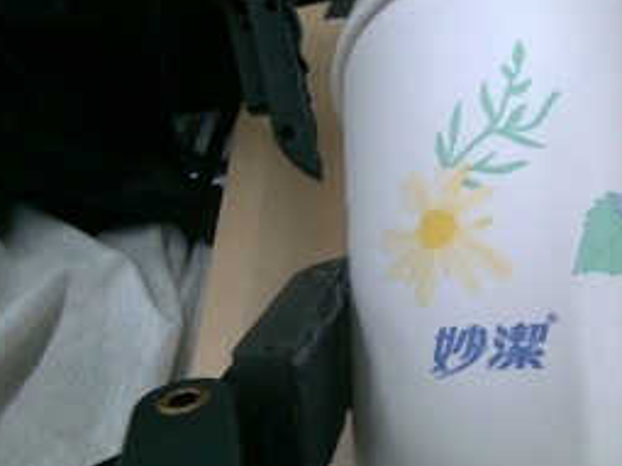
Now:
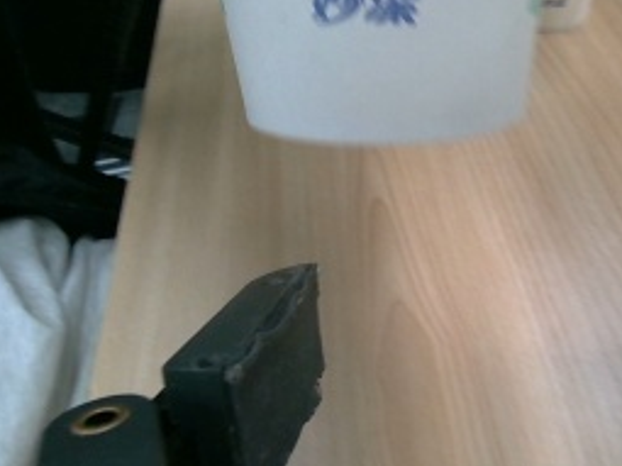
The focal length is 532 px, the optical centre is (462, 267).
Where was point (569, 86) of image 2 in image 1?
hidden
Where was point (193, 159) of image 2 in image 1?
[283, 175]
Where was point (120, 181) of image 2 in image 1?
[220, 191]
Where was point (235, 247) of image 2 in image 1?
[318, 250]
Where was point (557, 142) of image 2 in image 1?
hidden
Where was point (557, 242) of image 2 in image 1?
hidden
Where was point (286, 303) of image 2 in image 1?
on the gripper
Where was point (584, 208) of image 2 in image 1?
out of view
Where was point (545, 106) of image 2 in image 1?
hidden
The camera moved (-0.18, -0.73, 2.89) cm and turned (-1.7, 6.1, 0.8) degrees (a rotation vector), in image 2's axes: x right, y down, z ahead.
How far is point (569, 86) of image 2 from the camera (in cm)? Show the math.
Match in image 1: hidden, so can't triangulate
Depth by eye ≈ 29.7 cm
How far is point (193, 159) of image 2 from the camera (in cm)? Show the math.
Match in image 1: (283, 175)
Lens distortion: small
Corrected for the turn = (283, 175) rotated by (1.7, -6.1, -0.8) degrees = (215, 157)
Disparity in x = 215 - 193 = 22 px
Pixels from centre = 215 - 462 = -247 px
Depth = (focal length · move right - pixels from centre · move ahead) / disparity = (532 · (-0.18) - (-247) · 2.89) / 22 = (-95.76 - (-713.83)) / 22 = 618.07 / 22 = 28.1 cm
